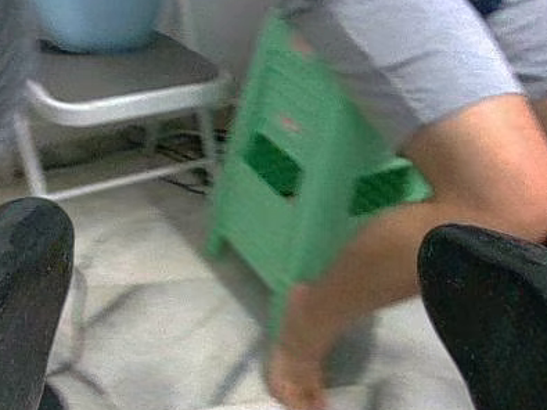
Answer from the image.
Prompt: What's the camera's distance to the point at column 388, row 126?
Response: 0.723 m

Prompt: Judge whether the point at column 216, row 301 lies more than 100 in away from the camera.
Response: No

